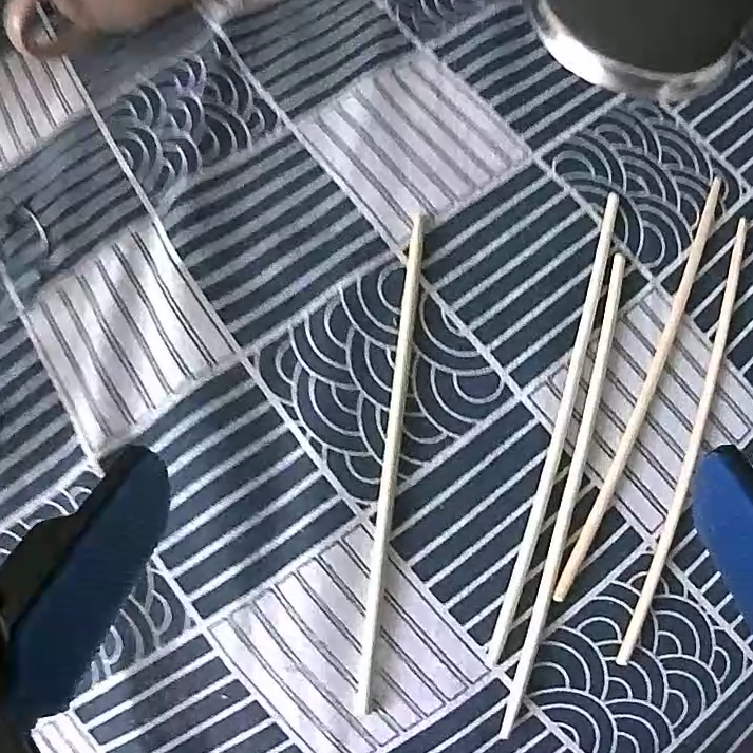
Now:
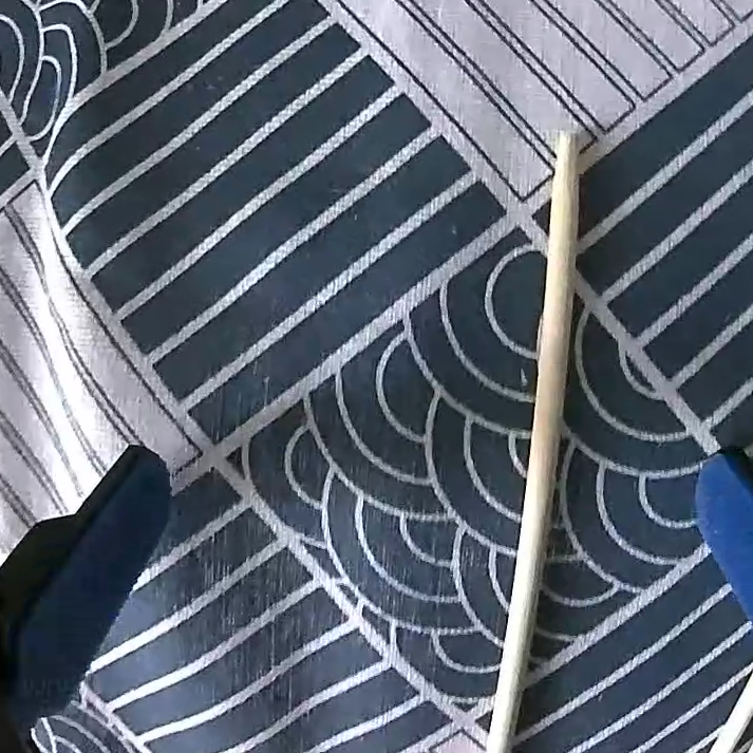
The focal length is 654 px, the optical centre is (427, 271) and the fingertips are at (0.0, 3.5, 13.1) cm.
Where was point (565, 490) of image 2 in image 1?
[414, 377]
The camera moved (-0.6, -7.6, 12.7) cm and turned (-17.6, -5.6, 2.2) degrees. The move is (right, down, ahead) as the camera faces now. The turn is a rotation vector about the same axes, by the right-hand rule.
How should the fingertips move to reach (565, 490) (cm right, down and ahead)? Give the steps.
Match in image 1: (414, 377)
Lens distortion: small
Corrected for the turn = (414, 377) rotated by (17.6, 5.6, -2.2) degrees = (479, 174)
Shift in y = 174 - 490 = -316 px
Pixels from centre = 174 - 271 = -97 px
Depth = (focal length * move down - pixels from centre * move ahead) / shift = (654 * (-7.6) - (-97) * 12.7) / (-316) = (-4970.4 - (-1231.9)) / (-316) = -3738.5 / (-316) = 11.8 cm
Right of the camera ≈ 2.6 cm
Down from the camera ≈ 4.2 cm
From the fingertips = (right, down, depth) - fingertips = (2.6, 4.2, 11.8) - (0.0, 3.5, 13.1) = (2.6, 0.7, -1.3) cm
Between the fingers? maybe
